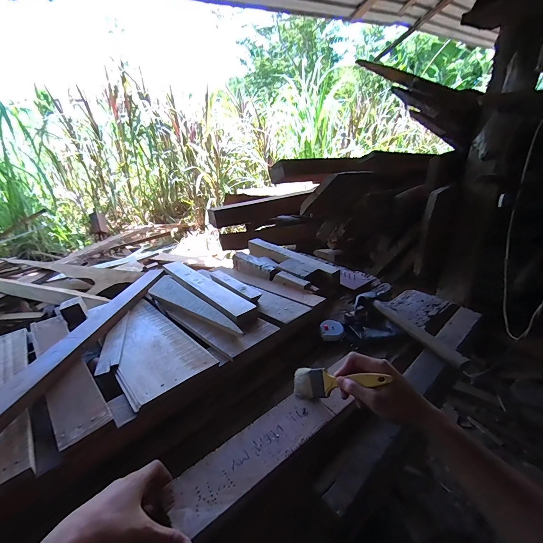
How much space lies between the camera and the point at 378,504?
1.365ft

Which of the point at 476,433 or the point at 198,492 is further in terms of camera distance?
the point at 476,433

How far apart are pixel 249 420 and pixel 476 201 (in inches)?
43.01

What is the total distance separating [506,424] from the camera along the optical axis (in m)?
1.143

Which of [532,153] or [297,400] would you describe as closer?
[297,400]

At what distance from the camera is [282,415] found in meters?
0.470

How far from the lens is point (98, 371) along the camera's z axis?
53.2 centimetres

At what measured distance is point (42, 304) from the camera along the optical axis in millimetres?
1496

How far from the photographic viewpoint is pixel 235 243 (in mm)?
1844

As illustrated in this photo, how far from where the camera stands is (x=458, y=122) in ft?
3.576

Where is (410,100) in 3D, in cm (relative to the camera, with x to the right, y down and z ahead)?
(56.6, -69.4, 117.4)

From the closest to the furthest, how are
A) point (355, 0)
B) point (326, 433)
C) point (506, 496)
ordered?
point (506, 496), point (326, 433), point (355, 0)

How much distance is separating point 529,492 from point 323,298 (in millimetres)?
473

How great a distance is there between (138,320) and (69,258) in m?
1.629

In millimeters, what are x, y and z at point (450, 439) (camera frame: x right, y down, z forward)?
(234, 220, 378)

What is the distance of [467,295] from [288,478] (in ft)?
4.366

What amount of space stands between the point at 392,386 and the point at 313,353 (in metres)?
0.242

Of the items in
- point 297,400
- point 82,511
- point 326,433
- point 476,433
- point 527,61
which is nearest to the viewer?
point 82,511

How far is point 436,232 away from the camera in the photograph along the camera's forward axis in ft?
4.262

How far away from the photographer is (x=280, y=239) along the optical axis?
2.115 m

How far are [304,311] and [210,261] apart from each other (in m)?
1.897

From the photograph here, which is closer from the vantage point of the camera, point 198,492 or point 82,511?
point 82,511

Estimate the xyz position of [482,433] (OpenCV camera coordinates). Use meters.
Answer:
(0.814, 0.624, 1.116)
